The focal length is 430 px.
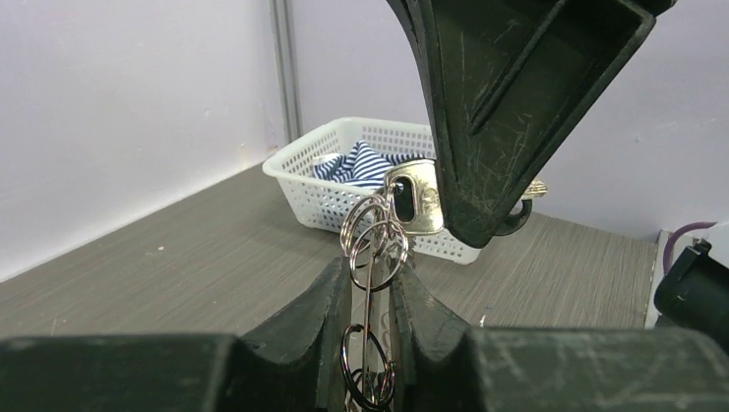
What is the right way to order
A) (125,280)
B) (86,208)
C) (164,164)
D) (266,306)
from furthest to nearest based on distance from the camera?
1. (164,164)
2. (86,208)
3. (125,280)
4. (266,306)

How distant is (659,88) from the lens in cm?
54.6

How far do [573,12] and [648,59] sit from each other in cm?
53.9

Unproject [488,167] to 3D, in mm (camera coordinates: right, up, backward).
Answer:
(38, 12, -129)

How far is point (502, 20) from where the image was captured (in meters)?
0.125

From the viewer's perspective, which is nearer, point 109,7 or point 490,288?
point 490,288

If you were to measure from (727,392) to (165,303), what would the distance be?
0.558 meters

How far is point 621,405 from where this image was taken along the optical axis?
3.0 centimetres

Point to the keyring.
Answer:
(368, 307)

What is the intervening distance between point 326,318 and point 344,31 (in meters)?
0.778

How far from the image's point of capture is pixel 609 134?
23.70 inches

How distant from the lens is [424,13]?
0.400ft

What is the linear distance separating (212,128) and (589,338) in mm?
836

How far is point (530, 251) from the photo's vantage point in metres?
0.585

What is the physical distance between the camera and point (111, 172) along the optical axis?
0.669 meters

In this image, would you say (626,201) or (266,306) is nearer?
(266,306)

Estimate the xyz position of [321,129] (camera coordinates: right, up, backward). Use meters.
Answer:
(-0.073, 0.130, -0.730)

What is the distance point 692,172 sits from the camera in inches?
22.15
